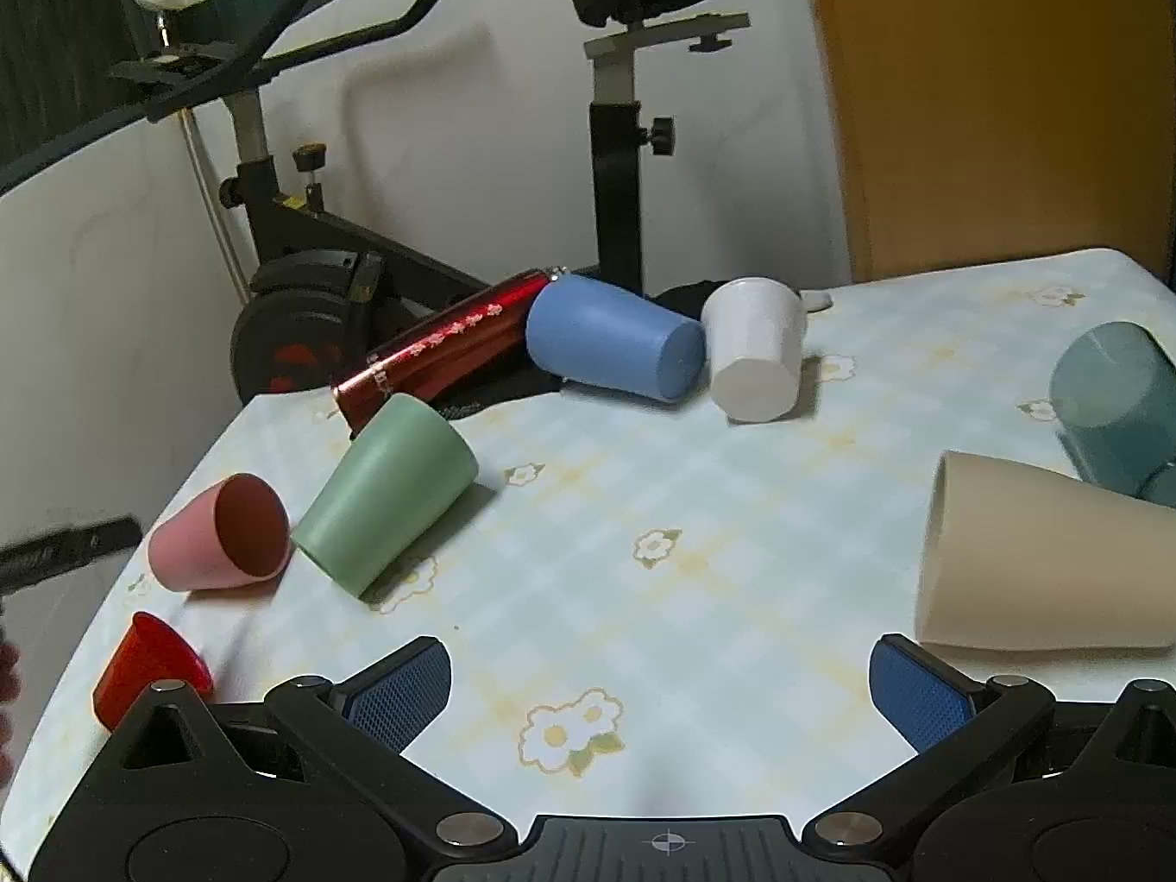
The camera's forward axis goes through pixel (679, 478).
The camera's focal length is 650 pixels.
Give the position of the red bottle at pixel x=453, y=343 in the camera frame (x right, y down, z forward), in cm. -> (-15.3, -10.1, 43.6)
